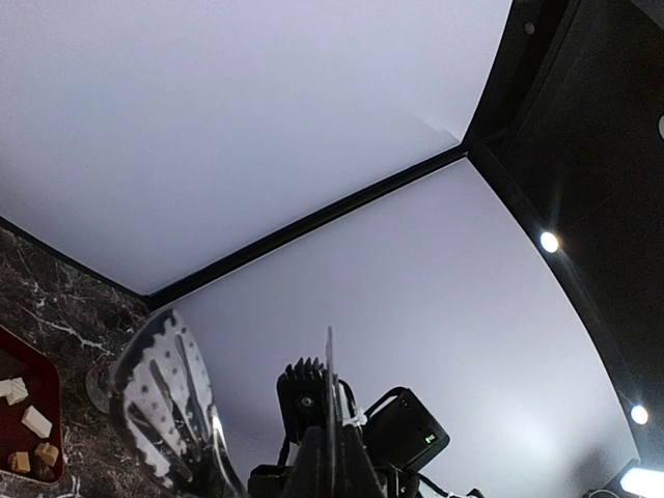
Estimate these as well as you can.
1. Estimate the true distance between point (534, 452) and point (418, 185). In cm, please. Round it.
75
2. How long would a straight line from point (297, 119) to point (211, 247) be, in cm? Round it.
36
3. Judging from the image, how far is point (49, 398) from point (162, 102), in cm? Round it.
41
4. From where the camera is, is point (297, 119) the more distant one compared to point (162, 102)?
Yes.
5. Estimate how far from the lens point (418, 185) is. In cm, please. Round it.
93
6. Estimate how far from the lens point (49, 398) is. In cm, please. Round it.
32
